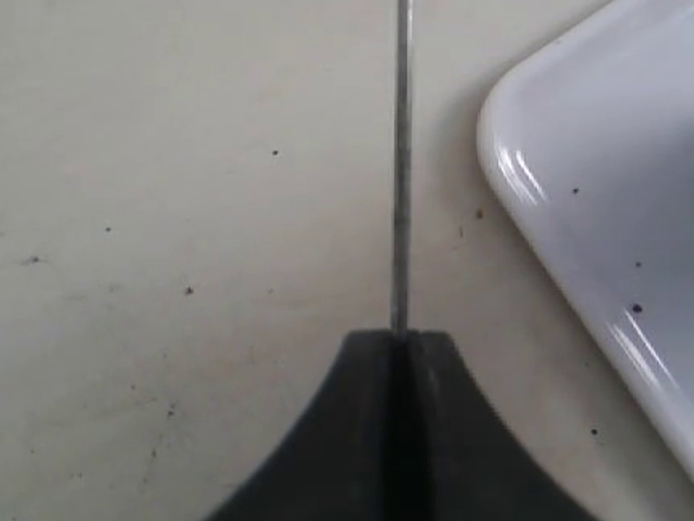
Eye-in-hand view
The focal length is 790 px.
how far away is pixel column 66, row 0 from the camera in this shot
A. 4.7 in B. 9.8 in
B.
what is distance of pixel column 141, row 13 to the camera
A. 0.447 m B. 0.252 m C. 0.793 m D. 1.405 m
B.
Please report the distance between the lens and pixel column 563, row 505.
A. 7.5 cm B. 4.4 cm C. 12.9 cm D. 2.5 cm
A.
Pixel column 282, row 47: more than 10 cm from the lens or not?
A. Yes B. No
A.
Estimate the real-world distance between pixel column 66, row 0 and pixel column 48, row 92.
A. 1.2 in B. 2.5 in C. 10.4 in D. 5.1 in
A.
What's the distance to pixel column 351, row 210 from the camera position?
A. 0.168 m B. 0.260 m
B.
